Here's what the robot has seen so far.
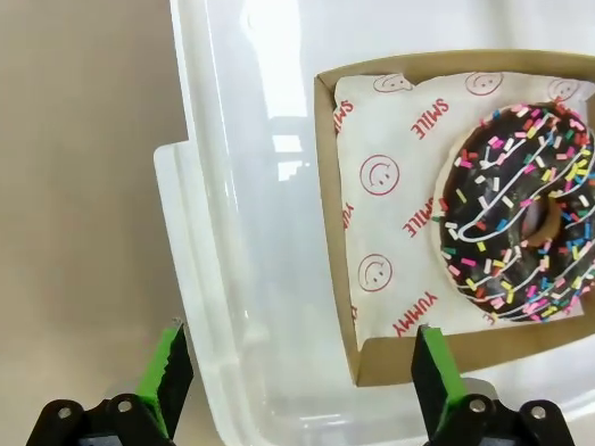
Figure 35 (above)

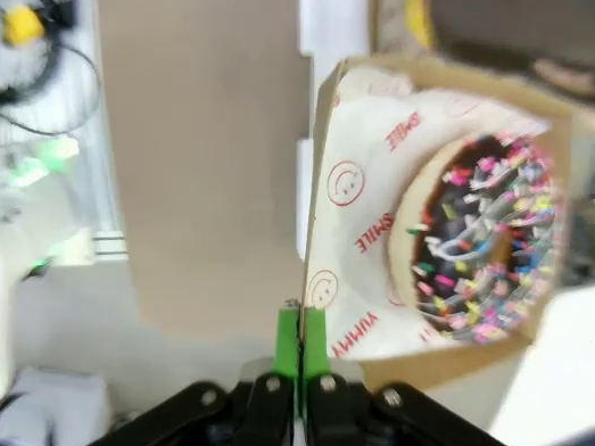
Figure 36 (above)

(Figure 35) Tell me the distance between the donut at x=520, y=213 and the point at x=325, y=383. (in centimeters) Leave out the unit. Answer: 13.0
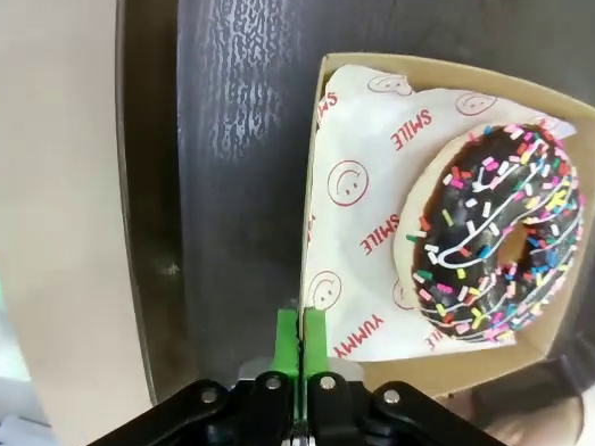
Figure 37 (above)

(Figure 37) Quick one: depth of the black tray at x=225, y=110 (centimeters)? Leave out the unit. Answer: 36.8
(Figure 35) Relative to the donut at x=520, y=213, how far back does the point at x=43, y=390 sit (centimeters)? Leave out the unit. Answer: 8.2
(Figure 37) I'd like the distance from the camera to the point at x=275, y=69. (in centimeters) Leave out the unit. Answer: 35.6
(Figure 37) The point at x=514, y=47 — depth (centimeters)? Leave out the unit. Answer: 35.2
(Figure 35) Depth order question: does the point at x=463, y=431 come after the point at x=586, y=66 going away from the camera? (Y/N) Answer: N
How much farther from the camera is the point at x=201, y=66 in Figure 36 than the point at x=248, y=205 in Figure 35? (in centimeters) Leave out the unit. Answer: 26.8
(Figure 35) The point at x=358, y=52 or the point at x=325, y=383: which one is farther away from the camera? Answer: point at x=325, y=383
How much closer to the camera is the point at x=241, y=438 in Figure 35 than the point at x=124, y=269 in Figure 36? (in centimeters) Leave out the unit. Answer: 146.4
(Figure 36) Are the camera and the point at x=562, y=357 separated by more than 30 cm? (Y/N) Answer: Y
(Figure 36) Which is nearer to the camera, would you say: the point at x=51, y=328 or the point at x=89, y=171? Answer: point at x=89, y=171
